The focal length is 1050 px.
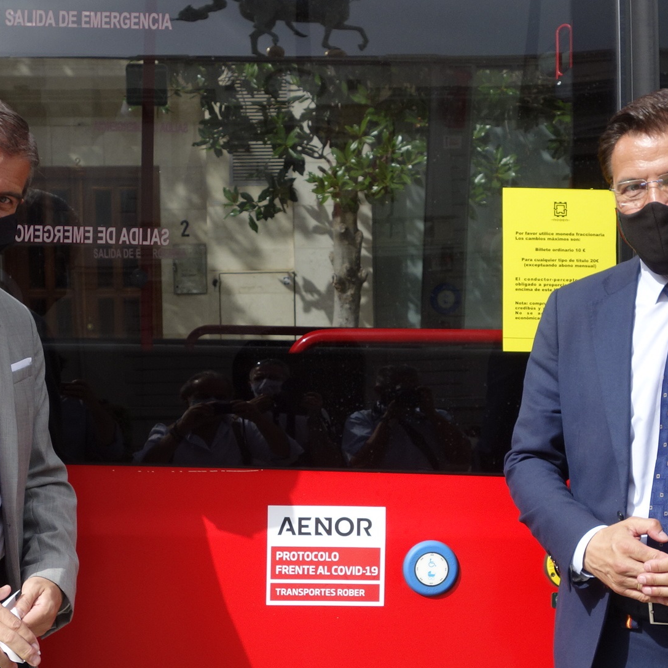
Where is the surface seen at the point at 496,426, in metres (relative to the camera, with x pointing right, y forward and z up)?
(0.37, 2.39, -0.21)

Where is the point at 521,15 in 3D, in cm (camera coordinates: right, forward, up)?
(42, 242, 71)

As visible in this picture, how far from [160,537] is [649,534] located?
1.06 metres

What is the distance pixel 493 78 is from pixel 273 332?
0.75 m

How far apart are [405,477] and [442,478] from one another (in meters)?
0.09

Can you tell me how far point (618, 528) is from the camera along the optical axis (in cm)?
183

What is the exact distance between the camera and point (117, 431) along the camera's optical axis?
2.34m

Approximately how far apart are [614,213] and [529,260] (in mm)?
216

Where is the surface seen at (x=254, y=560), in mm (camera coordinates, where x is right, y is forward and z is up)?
(-177, 2313, -505)

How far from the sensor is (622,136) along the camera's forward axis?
2024mm

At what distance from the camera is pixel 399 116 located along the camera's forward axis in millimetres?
2390

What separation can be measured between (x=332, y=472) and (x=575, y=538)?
2.06 feet

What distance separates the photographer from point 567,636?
79.2 inches

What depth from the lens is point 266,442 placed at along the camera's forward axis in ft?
7.68

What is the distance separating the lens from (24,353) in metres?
2.11

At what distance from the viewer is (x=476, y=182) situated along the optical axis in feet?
7.88

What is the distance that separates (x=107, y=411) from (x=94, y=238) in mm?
382

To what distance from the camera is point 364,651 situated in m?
2.32
